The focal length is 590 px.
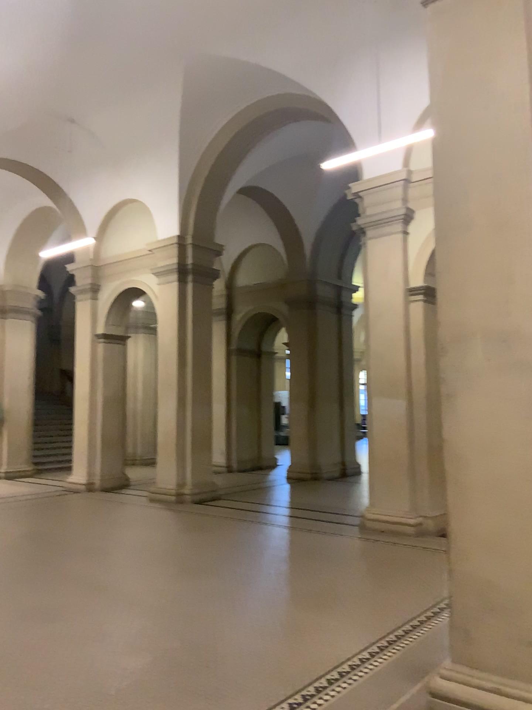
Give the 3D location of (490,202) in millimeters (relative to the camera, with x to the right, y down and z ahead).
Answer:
(1186, -760, 3100)

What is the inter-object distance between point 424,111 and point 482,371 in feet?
5.01

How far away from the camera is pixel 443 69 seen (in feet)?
10.9

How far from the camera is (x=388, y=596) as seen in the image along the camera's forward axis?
4.83 metres

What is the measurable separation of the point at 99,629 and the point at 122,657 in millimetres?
514

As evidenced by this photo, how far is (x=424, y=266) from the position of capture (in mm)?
3334

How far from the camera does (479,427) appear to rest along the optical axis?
3.06 meters

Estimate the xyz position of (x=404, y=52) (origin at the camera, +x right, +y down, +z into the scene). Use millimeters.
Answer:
(819, -1725, 3457)

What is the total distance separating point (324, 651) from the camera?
12.6 feet

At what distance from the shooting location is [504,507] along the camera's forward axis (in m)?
2.94

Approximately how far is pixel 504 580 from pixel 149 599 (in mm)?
2983

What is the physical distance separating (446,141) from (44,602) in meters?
4.52

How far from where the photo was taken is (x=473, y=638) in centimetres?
301

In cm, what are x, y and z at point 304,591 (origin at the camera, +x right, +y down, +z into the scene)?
(34, 206, 499)

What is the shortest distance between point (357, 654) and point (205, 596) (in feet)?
5.04

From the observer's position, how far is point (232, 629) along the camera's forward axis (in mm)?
4227

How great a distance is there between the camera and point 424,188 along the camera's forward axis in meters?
3.34
